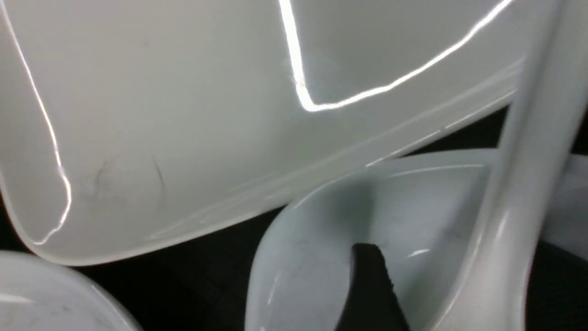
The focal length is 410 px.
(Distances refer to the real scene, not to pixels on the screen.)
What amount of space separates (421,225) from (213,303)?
0.081 meters

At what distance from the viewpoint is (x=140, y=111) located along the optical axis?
0.165 meters

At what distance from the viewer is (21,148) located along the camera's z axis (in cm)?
18.1

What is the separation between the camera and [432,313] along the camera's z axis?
129mm

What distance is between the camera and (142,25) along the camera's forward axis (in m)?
0.162

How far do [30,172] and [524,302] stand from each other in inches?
7.60

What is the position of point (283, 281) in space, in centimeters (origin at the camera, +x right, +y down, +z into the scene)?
(-0.4, 3.7, 13.8)

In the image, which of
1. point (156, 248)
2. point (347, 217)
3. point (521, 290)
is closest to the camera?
point (521, 290)

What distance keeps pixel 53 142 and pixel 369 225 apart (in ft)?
0.457

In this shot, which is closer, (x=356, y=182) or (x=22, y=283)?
(x=356, y=182)

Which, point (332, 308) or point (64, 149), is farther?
point (64, 149)

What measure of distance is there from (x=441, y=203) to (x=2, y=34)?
0.192 meters

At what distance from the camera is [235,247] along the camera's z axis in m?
0.154

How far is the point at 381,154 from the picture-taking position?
0.458ft

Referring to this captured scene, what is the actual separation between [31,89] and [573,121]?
0.204 m

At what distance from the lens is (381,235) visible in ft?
0.426

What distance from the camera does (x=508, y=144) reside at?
0.407 ft

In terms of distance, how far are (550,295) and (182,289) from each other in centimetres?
12.3

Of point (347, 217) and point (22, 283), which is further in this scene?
point (22, 283)

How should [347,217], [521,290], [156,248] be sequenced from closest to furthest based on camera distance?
[521,290] < [347,217] < [156,248]

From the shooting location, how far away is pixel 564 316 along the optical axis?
93 mm

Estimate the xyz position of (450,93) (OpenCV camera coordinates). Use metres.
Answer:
(0.049, -0.025, 0.132)

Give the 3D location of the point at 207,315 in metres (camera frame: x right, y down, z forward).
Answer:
(-0.033, 0.055, 0.157)
